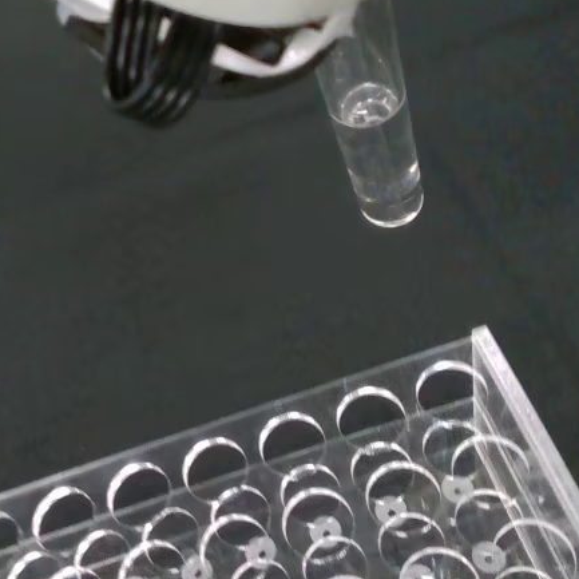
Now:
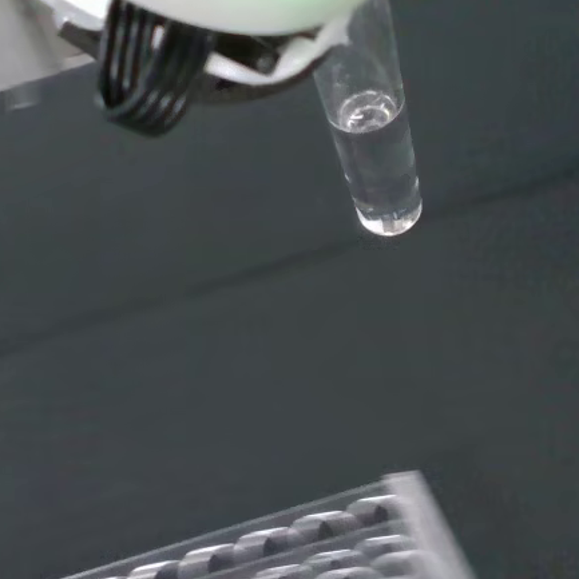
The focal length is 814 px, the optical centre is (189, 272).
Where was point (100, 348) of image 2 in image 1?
[97, 217]
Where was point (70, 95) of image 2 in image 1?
out of view
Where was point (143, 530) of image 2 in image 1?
[152, 426]
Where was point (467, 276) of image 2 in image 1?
[558, 101]
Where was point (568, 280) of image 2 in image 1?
out of view
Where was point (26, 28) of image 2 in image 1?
out of view
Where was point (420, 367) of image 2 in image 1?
[501, 214]
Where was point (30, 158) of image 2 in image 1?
[12, 10]
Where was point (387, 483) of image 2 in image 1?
[475, 346]
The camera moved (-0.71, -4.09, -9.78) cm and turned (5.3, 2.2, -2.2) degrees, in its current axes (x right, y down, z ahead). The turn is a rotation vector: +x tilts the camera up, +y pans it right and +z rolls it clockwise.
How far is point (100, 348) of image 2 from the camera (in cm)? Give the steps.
In image 1: (97, 217)
Lens distortion: small
Without the rotation = (97, 217) rotated by (-5.3, -2.2, 2.2) degrees = (66, 288)
Disparity in y = 288 - 348 = -60 px
Pixels from centre = 288 - 272 = 16 px
Depth = (focal length · move down - pixels from centre · move ahead) / disparity = (814 · (-4.09) - 16 · (-9.78)) / (-60) = (-3329.26 - (-156.48)) / (-60) = -3172.78 / (-60) = 52.9 cm
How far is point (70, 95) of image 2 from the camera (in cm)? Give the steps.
In image 1: out of view, so can't triangulate
Depth ≈ 74.8 cm
